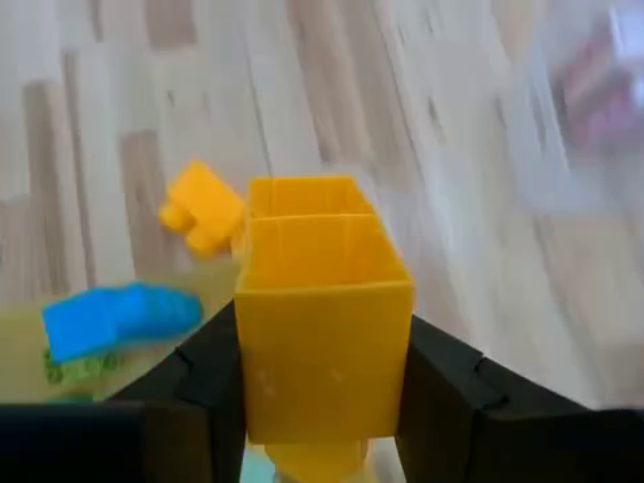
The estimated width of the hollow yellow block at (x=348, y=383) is 0.031 metres.
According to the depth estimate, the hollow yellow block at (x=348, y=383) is 0.083 metres from the camera.
